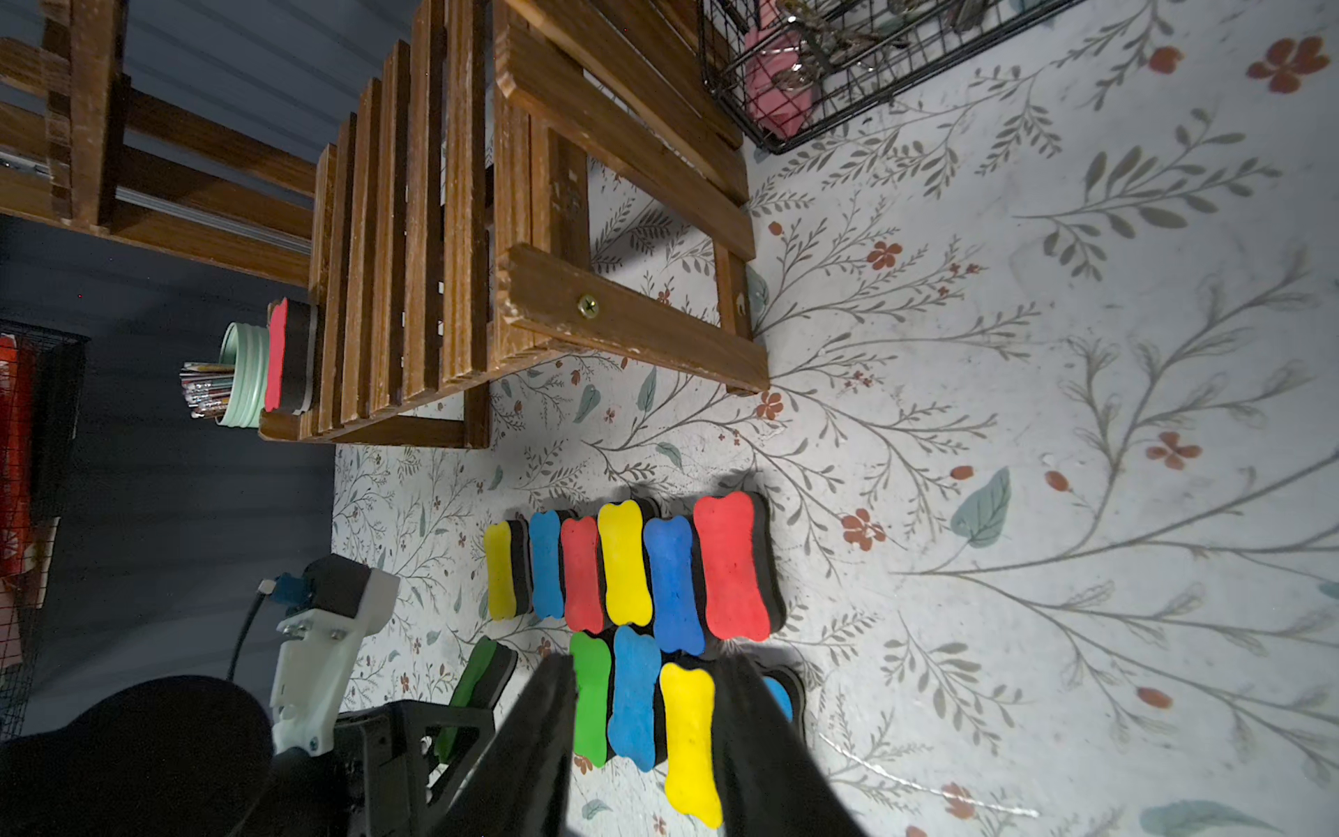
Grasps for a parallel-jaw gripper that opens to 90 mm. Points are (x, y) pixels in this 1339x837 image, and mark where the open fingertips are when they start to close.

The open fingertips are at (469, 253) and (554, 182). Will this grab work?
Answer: No

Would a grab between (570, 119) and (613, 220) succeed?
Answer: No

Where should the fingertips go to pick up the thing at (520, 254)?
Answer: [[540, 406], [557, 188]]

